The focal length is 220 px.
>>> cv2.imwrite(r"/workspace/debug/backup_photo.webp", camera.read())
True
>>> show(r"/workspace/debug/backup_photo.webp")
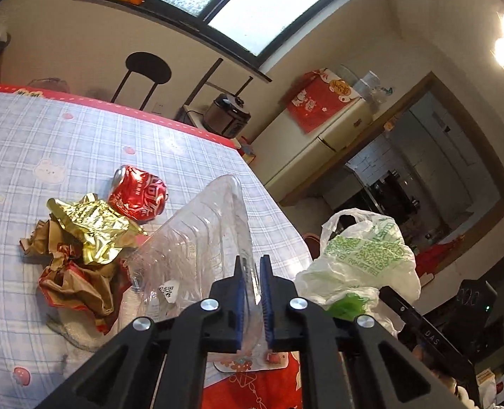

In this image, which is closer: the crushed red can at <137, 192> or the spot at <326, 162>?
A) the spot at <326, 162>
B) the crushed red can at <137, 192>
B

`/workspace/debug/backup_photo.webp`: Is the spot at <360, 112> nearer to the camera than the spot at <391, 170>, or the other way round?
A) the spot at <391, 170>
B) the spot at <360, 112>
B

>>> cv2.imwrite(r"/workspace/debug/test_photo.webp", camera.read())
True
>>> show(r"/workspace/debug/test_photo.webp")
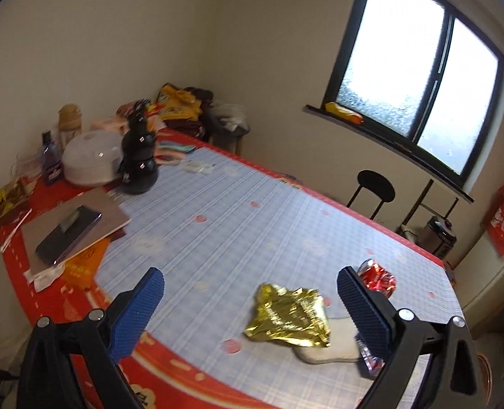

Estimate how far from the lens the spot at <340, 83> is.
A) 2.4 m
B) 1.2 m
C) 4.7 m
B

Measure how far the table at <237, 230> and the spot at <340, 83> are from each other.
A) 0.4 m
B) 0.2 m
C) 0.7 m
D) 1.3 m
D

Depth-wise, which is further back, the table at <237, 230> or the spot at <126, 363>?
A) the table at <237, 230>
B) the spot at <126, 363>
A

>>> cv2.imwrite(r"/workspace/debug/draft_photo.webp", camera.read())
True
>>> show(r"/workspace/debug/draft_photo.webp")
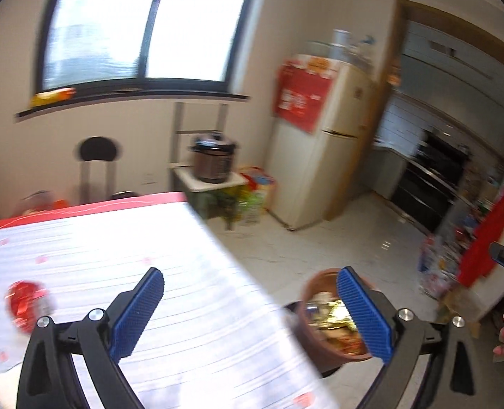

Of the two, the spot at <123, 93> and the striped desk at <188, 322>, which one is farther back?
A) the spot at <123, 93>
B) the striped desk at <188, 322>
A

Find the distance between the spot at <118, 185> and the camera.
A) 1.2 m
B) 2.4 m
A

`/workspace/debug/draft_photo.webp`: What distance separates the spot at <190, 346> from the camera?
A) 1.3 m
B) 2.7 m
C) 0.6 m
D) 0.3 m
D

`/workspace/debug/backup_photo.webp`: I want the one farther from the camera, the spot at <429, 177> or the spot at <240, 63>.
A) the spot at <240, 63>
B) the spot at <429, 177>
B

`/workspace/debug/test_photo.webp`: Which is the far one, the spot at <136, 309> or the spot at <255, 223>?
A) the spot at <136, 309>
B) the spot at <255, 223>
B

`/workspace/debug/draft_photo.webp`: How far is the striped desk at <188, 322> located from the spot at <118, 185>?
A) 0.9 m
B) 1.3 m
B

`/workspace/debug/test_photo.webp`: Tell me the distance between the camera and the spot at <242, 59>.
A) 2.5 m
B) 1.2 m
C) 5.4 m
B

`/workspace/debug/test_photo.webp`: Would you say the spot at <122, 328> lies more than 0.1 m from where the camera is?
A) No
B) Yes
A

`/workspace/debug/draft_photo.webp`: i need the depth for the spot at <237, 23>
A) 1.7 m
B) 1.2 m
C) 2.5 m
B

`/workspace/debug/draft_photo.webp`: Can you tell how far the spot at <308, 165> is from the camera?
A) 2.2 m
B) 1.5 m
B

